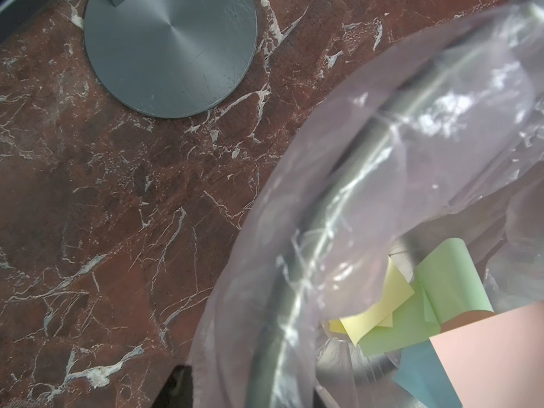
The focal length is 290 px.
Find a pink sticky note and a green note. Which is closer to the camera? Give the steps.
Pink sticky note: at (521, 370), depth ≈ 17.4 cm
Green note: at (445, 273), depth ≈ 22.0 cm
Depths: 17.4 < 22.0
Closer: pink sticky note
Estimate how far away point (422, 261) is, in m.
0.249
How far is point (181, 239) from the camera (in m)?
0.334
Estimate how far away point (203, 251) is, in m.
0.333
